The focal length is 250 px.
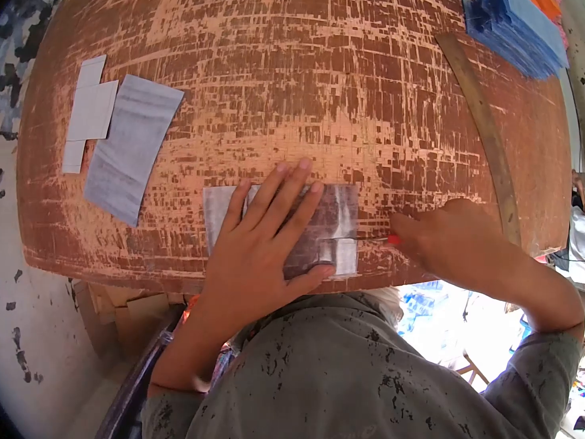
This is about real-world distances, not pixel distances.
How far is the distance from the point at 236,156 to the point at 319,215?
111mm

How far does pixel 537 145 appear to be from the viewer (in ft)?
0.842

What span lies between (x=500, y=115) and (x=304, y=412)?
1.584 feet

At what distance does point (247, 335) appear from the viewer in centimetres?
43.2

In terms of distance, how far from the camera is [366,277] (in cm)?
28.3

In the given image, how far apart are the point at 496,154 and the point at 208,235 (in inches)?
16.14

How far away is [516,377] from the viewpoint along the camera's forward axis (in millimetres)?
150

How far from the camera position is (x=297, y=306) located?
0.390 metres

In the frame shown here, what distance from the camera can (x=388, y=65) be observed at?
9.42 inches

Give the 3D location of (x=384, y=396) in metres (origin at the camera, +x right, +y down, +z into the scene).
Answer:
(0.092, 0.196, 0.203)

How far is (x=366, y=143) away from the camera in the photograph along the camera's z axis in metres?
0.256

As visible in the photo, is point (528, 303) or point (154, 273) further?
point (154, 273)

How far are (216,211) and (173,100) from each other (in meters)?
0.138

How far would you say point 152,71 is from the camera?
22.6 centimetres

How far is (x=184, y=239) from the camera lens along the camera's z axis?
0.266 m

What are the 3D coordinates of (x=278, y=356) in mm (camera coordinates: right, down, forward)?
(-22, 178, 286)

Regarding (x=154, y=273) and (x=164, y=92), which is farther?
(x=154, y=273)

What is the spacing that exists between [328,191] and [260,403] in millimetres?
250

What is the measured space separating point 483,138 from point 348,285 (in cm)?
28.3

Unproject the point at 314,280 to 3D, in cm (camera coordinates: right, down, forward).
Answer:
(2.4, 6.8, 26.4)
